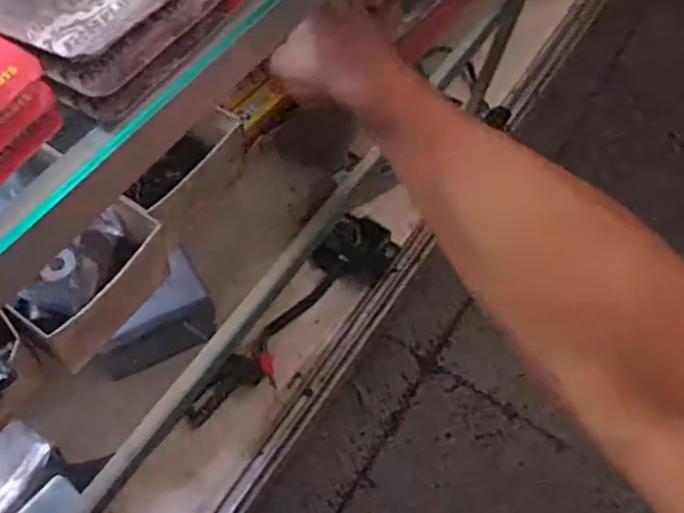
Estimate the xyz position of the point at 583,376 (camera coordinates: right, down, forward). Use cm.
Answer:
(10.9, 5.7, 32.8)

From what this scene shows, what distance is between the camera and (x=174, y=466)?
0.55 metres

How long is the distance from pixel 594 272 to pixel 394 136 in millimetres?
134

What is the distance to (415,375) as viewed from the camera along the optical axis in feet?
2.56

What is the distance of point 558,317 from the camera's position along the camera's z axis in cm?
32.6

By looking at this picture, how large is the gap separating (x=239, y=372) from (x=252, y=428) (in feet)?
0.17

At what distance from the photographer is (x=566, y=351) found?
0.33 metres

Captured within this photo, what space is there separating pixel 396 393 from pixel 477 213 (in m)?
0.46

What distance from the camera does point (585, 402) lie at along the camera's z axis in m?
0.33

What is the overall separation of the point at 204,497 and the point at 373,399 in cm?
27.0

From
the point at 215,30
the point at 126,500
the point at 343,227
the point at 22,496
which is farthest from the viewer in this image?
the point at 343,227

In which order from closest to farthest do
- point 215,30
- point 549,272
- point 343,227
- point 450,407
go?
point 215,30
point 549,272
point 343,227
point 450,407

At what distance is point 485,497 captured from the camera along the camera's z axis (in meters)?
0.73

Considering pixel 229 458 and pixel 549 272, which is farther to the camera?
pixel 229 458

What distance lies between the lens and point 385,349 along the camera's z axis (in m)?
0.79

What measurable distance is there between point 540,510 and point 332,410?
0.23 m

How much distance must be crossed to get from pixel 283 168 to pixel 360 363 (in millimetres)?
252

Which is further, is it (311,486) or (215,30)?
(311,486)

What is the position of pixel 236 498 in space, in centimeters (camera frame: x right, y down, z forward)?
(-9.7, 21.7, 54.5)

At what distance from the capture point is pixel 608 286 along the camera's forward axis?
0.31 meters

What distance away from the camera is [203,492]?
54.4cm

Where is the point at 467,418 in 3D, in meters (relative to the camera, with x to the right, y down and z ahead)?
(0.133, 0.186, 0.759)

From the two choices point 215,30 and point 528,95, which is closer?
point 215,30
